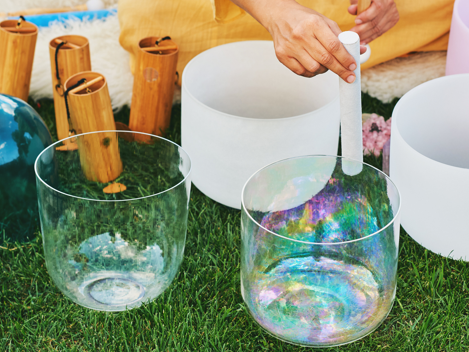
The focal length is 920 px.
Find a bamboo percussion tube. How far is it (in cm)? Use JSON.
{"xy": [91, 121], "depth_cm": 149.5}
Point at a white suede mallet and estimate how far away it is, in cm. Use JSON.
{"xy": [351, 110], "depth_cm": 123.2}
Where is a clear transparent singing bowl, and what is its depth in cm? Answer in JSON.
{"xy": [320, 249], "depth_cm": 116.2}
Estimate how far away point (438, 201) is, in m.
1.294
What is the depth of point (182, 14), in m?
1.705
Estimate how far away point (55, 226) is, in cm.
124.1
